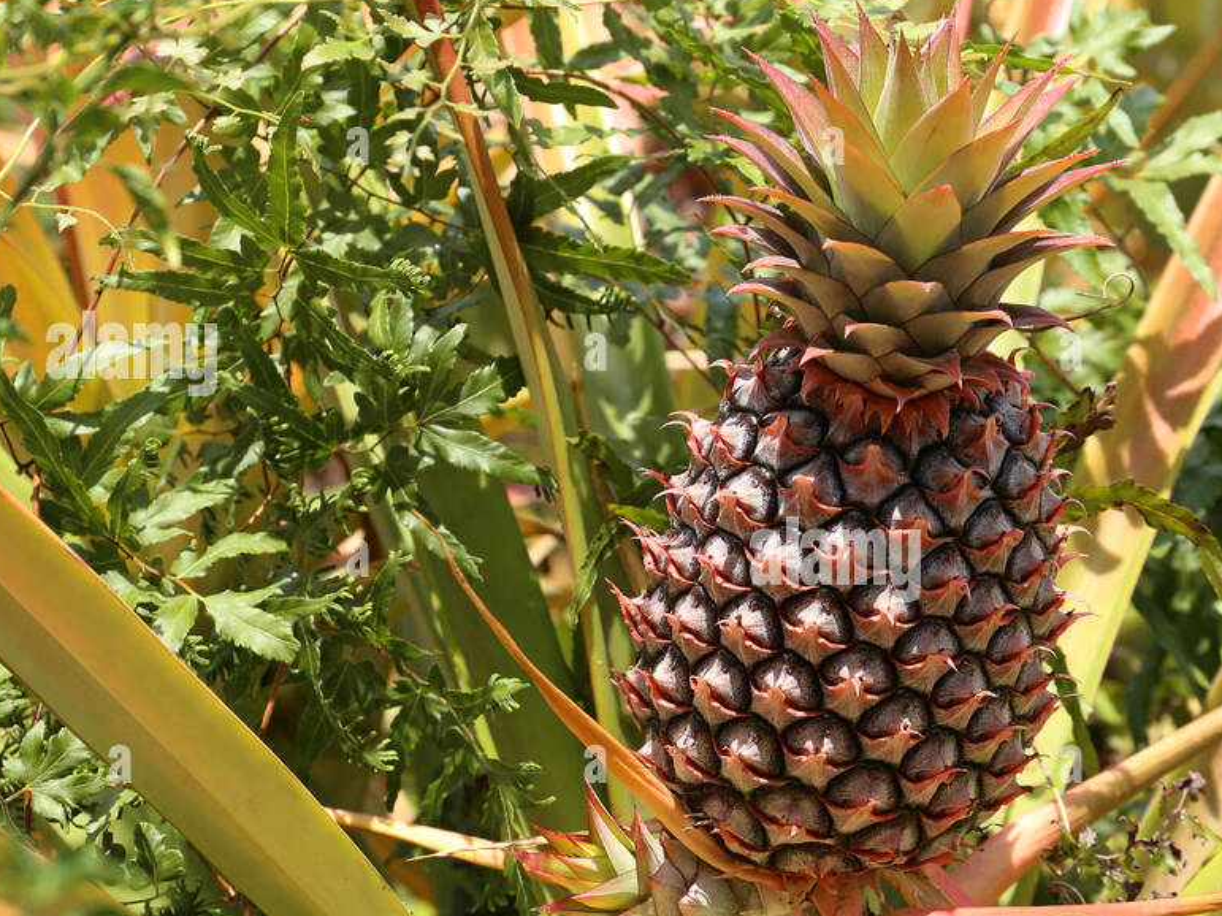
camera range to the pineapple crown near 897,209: 44.1 cm
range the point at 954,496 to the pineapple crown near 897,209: 6.6 cm
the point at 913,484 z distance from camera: 44.0 cm
